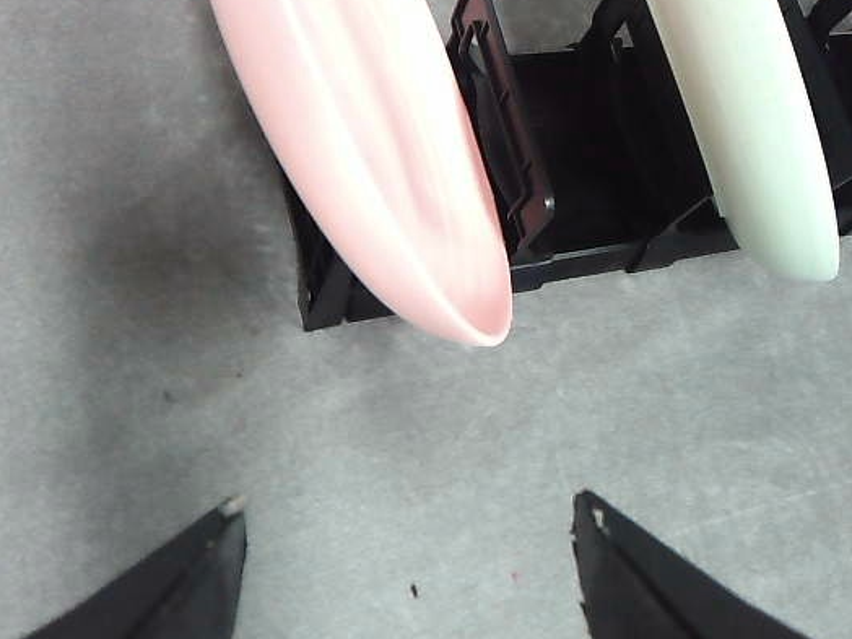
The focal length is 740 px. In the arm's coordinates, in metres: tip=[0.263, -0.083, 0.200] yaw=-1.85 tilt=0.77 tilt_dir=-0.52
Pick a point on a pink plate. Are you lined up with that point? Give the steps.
Pink plate: at (293, 15)
Going straight down, the gripper lands at: (312, 589)
Offset right in the image ~ -0.025 m
Offset up in the image ~ 0.103 m
Image right, in the arm's axes = (cos(yaw), sin(yaw)) = (cos(-1.85), sin(-1.85)) = (-0.276, -0.961)
Image up, in the arm's axes = (-sin(yaw), cos(yaw)) = (0.961, -0.276)
Move = offset right * image right + offset up * image up = -0.025 * (-0.276, -0.961) + 0.103 * (0.961, -0.276) = (0.106, -0.004) m
Goal = tip + move = (0.263, -0.083) + (0.106, -0.004) = (0.369, -0.087) m
Length of the move = sqrt(0.106**2 + (-0.004)**2) = 0.106 m
Lined up (within 0.02 m)? 0.106 >= 0.02, so no
